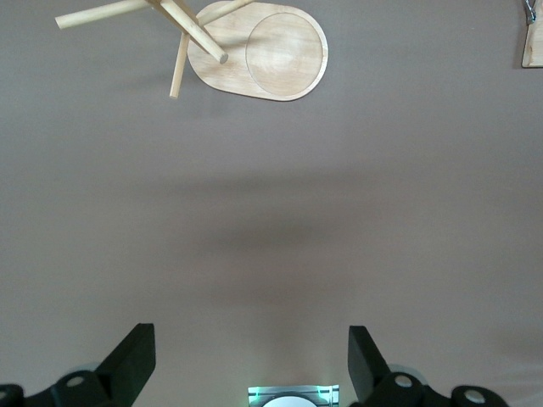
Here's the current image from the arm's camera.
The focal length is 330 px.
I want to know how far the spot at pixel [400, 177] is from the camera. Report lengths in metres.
I'd say 0.571 m.
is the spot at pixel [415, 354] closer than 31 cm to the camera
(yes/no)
No
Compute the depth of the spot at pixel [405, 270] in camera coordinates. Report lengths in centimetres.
Roughly 62.1 cm.
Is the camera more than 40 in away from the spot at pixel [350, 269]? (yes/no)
No
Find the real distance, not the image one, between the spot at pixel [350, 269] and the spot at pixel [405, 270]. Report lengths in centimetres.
It's about 10.5 cm.
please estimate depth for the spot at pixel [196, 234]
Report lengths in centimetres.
Maybe 59.8 cm.
